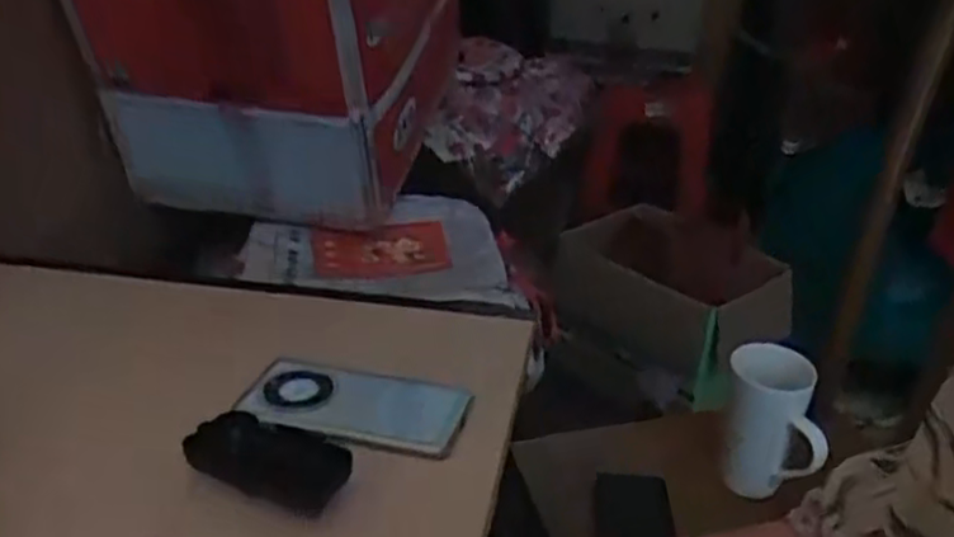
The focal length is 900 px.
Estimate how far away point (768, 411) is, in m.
0.881
